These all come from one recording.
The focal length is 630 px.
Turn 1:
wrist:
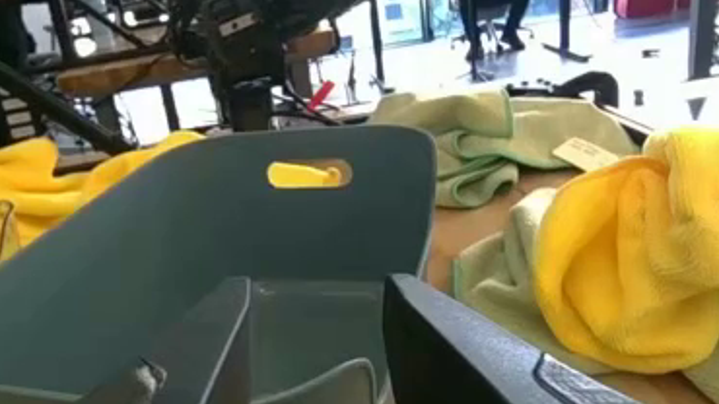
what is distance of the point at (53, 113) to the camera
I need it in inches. 27.1 in.
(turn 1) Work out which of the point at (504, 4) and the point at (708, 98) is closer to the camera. The point at (708, 98) is closer to the camera.
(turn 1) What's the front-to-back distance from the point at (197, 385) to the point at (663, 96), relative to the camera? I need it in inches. 139.5 in, approximately.
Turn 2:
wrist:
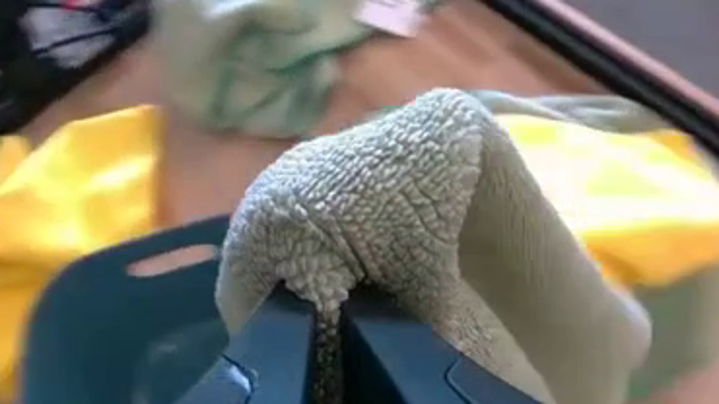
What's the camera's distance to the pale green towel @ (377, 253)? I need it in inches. About 4.0 in.
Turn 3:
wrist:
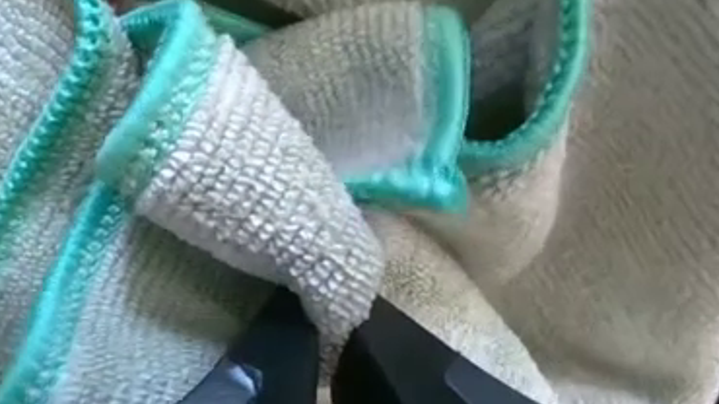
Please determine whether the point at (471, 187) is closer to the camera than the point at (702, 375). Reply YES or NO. YES
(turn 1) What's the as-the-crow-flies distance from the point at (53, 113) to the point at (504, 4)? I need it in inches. Just about 178.5 in.
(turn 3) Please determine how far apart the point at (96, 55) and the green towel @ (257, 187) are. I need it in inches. ~1.3 in
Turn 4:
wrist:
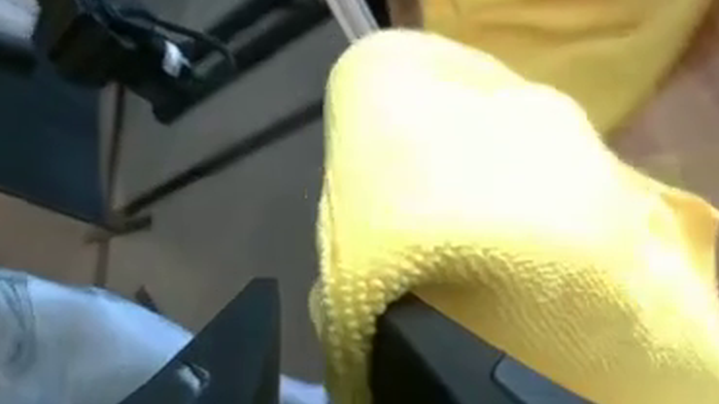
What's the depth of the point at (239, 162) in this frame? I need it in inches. The camera is 82.6 in from the point at (239, 162).
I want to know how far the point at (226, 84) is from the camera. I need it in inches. Maybe 26.1 in.
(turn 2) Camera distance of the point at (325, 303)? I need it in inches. Looks like 3.7 in.
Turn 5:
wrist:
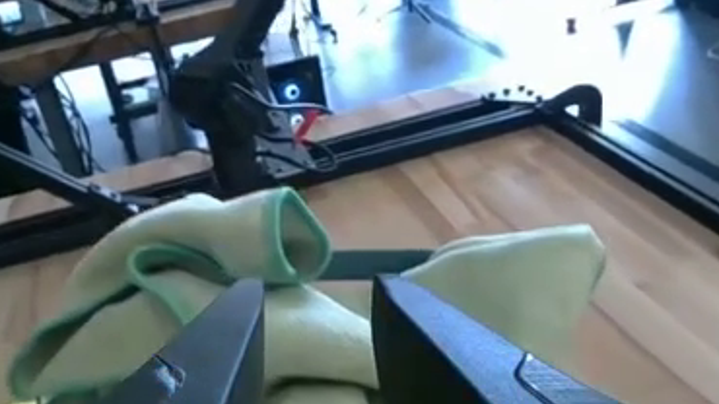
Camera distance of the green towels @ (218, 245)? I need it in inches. Roughly 9.0 in.
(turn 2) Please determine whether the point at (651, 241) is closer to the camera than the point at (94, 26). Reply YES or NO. YES
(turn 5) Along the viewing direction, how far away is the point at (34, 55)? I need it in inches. It's roughly 63.3 in from the lens.
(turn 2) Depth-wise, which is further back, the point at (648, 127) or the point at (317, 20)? the point at (317, 20)
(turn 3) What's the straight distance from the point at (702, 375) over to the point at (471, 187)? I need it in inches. Somewhere around 2.7 in.
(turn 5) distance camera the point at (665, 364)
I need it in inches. Its depth is about 18.0 in.
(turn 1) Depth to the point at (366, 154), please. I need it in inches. The point at (366, 154) sits about 16.4 in away.
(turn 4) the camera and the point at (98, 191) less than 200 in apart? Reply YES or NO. YES
